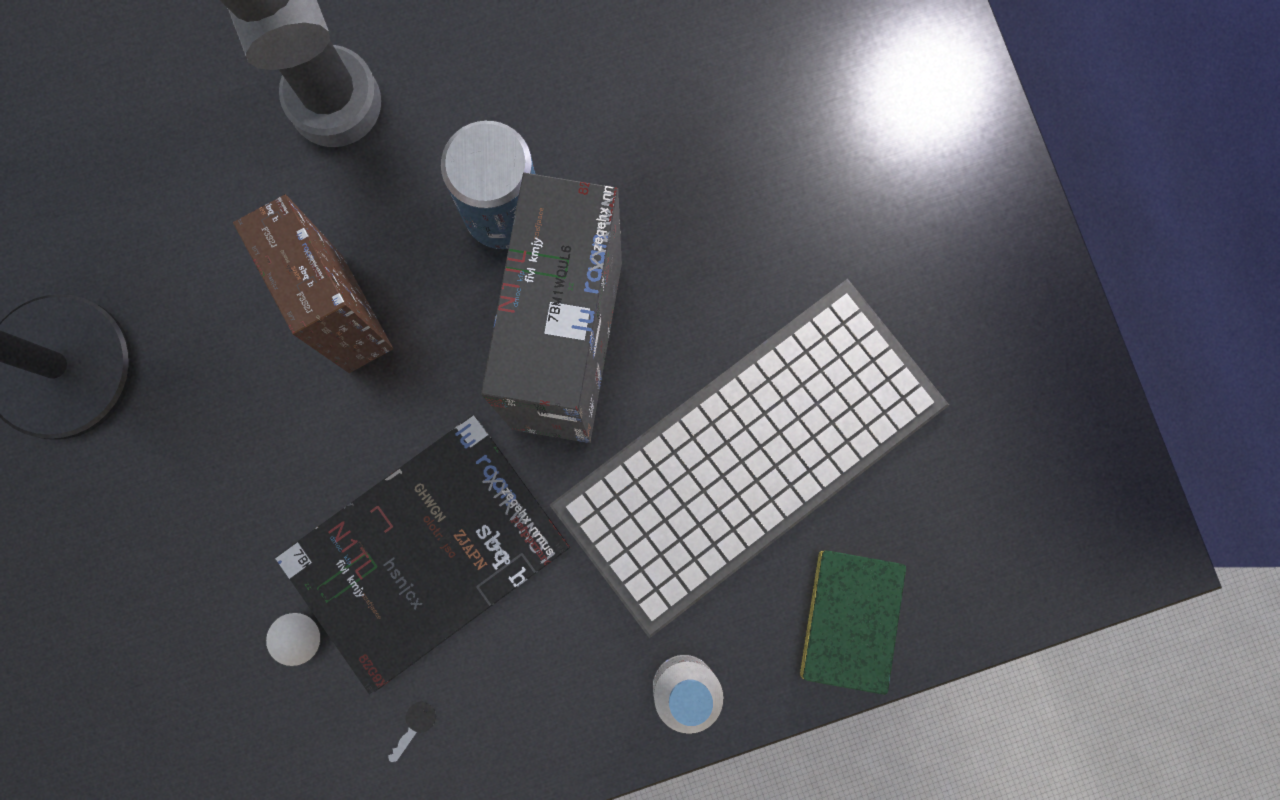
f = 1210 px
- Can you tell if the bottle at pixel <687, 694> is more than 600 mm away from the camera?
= yes
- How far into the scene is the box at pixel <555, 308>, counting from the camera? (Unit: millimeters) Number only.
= 785
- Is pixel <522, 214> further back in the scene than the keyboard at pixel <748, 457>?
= no
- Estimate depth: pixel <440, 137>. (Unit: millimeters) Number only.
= 1009
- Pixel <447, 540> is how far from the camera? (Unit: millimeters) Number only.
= 941
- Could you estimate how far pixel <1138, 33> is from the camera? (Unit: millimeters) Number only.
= 975
